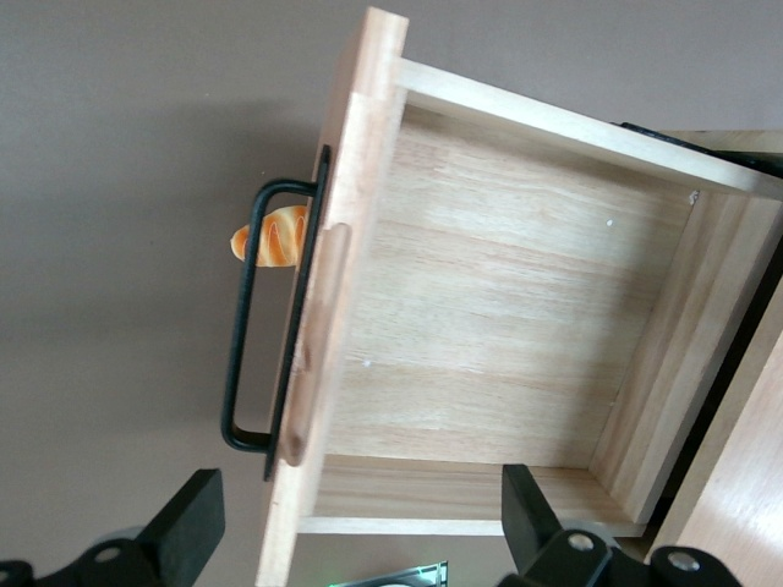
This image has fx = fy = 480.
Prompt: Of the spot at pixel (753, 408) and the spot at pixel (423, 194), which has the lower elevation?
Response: the spot at pixel (423, 194)

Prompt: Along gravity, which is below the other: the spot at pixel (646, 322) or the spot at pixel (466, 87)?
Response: the spot at pixel (646, 322)

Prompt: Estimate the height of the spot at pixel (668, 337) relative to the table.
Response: 238 millimeters

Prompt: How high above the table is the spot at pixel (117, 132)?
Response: 0 millimeters

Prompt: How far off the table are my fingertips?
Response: 388 millimeters

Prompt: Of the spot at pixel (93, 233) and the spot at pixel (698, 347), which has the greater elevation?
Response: the spot at pixel (698, 347)

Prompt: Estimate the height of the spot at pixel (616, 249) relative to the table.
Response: 212 millimeters

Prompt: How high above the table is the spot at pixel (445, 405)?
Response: 210 millimeters

